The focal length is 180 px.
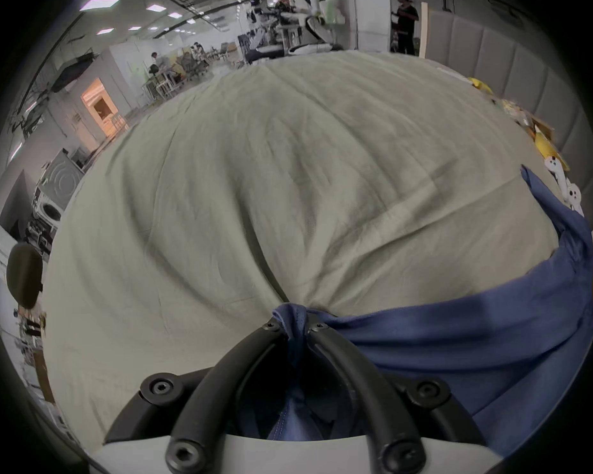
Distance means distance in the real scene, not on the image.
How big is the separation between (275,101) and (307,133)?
4.19 inches

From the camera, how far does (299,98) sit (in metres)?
0.194

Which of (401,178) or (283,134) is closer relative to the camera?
(401,178)

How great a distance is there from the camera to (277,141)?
0.149 metres

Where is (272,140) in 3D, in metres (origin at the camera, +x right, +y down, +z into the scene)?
(-0.022, -0.089, 0.152)

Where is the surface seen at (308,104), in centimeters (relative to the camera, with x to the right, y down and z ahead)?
(1.4, -16.1, 18.2)

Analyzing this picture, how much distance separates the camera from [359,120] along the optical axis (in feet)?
0.506

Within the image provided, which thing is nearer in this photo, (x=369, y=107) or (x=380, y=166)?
(x=380, y=166)

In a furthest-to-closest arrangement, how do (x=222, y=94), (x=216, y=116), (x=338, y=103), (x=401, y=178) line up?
(x=222, y=94) → (x=216, y=116) → (x=338, y=103) → (x=401, y=178)

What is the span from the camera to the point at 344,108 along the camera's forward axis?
169 mm

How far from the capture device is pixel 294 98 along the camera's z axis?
0.641 feet

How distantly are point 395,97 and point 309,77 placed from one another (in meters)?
0.159

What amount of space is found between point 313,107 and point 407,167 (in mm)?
130

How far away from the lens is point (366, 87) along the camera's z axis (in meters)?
0.202

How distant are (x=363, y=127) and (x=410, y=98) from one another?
0.153 m

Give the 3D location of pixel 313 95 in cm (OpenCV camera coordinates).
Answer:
(2.3, -19.2, 19.6)

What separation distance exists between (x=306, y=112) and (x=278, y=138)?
60 millimetres

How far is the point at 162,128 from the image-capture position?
24.7 cm

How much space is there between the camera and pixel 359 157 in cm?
12.8

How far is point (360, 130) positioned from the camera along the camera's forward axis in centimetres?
14.6

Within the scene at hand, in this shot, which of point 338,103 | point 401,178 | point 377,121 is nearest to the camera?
point 401,178

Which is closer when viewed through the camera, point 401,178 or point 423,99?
point 401,178

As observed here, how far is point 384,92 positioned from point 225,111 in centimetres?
23.6
